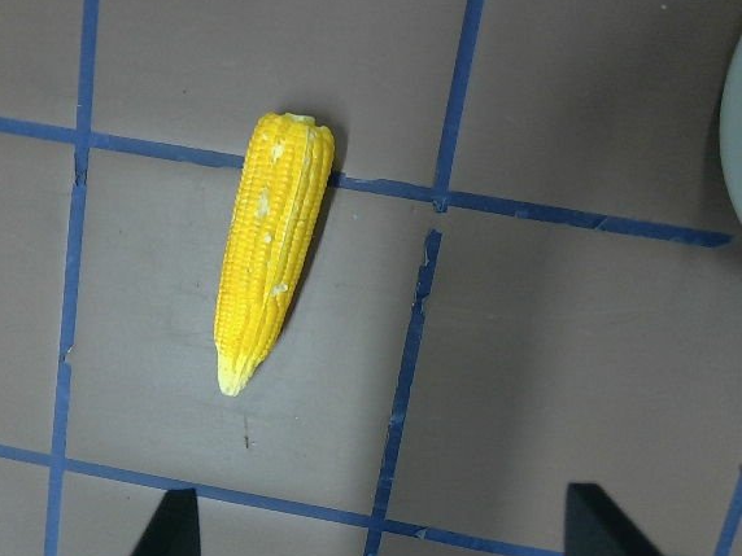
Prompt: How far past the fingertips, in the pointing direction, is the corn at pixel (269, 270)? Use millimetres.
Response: 205 millimetres

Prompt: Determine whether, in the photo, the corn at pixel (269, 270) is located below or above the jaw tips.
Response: above

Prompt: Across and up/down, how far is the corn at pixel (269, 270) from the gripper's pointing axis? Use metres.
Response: 0.051 metres left; 0.043 metres up

